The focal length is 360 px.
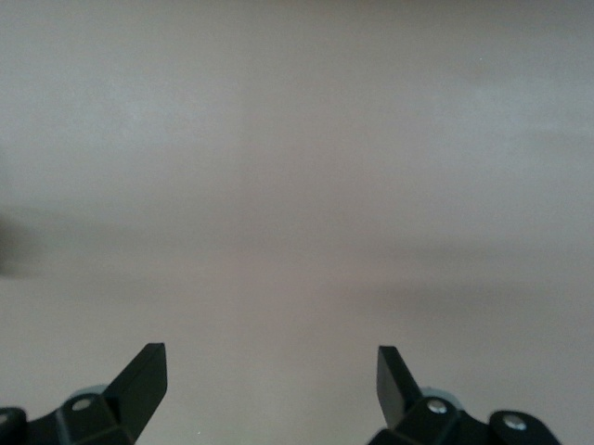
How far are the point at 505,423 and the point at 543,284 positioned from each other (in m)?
0.61

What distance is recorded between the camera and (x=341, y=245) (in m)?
0.58

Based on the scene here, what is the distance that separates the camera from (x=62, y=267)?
58.5 cm

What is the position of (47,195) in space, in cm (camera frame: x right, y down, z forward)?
(-40.0, -4.6, 56.5)

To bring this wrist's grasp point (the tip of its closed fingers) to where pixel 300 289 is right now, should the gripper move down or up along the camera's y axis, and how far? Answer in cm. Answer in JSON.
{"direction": "down", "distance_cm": 4.9}

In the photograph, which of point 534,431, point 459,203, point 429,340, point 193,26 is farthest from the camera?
point 429,340

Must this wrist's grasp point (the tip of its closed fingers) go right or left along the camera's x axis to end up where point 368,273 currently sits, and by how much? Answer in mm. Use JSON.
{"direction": "right", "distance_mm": 125}

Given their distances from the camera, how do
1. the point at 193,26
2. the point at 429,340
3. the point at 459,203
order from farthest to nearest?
the point at 429,340, the point at 459,203, the point at 193,26

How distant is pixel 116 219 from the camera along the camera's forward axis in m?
0.57

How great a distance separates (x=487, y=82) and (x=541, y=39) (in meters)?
0.10

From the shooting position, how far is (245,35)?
528 mm

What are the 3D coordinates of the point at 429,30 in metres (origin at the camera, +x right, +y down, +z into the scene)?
(0.193, -0.288, 0.529)

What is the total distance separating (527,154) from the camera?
0.56m

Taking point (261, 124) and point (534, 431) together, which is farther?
point (261, 124)

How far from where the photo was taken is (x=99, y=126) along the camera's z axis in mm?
549

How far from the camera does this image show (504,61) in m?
0.54

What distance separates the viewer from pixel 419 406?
0.11 m

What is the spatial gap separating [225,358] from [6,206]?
43.2 centimetres

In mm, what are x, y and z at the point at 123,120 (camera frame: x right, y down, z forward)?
(-269, -160, 547)

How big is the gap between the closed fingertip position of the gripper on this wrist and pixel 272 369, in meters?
0.49

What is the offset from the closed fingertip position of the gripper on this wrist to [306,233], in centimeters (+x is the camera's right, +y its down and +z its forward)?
(2.3, -4.5, 41.4)

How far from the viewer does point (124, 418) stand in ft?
0.38

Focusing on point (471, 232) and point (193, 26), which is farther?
point (471, 232)

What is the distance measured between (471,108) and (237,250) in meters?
0.43

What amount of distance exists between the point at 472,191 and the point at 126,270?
1.884 ft

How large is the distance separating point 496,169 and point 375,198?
0.642ft

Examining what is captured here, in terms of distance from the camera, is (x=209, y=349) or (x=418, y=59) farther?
(x=209, y=349)
